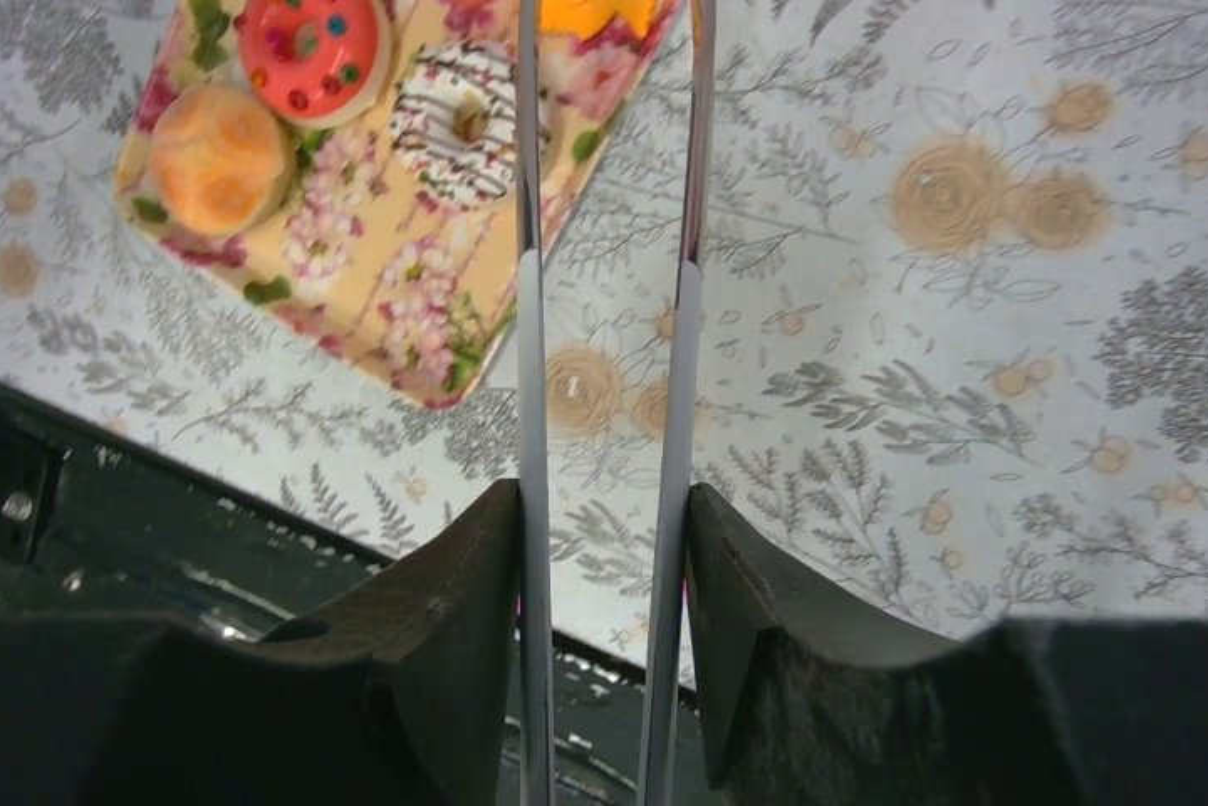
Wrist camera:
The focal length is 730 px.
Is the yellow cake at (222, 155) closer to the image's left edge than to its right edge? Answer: Yes
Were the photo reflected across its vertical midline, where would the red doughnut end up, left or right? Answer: Right
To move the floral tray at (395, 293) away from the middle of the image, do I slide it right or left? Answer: Left
